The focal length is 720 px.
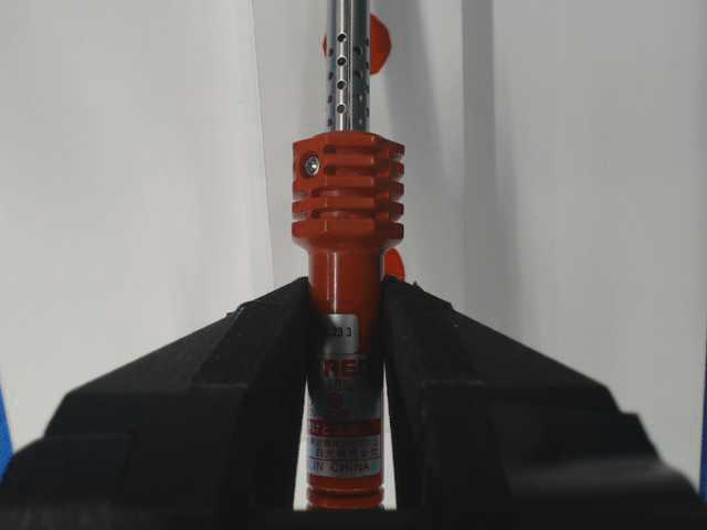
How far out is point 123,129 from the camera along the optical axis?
0.22m

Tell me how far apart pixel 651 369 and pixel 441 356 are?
0.577ft

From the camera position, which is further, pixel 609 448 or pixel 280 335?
pixel 280 335

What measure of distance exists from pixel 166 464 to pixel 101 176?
0.17m

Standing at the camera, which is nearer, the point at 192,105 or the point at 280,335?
the point at 280,335

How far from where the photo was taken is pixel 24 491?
6.7 cm

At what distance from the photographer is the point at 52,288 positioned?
0.751ft

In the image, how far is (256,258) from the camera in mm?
231

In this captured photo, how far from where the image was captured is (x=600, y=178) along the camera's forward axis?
232 millimetres

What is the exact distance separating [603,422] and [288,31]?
0.15 m

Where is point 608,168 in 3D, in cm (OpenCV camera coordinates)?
(8.3, -3.5, 23.1)

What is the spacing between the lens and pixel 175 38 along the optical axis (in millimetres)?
216

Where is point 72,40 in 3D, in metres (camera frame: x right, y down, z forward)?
(-0.083, -0.070, 0.214)

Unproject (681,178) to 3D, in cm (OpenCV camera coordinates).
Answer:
(10.8, -3.2, 23.3)

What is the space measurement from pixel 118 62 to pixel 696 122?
18.2 centimetres

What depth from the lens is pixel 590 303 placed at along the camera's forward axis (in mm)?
240

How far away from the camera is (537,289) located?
0.780 ft

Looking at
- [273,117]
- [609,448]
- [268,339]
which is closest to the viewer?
[609,448]

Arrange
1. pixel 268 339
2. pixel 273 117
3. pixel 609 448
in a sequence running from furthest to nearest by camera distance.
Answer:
pixel 273 117, pixel 268 339, pixel 609 448

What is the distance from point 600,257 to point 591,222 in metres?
0.01

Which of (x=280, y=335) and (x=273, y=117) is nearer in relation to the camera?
(x=280, y=335)

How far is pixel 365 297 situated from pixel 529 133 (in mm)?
107

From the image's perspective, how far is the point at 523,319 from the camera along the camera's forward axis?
0.785 ft
